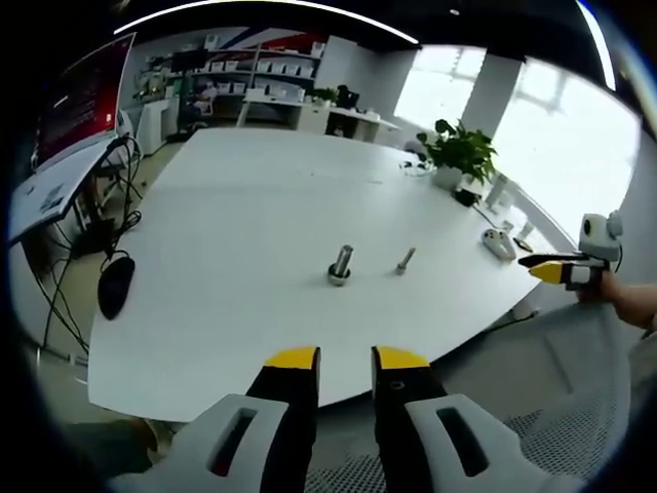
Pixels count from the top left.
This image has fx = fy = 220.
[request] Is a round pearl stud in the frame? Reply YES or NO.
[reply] NO
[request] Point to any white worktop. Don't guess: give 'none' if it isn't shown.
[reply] (237, 226)
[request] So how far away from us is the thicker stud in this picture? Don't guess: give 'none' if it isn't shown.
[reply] Maybe 0.333 m.
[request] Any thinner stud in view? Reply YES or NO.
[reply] YES
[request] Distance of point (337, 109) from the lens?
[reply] Point (337, 109) sits about 3.117 m away.
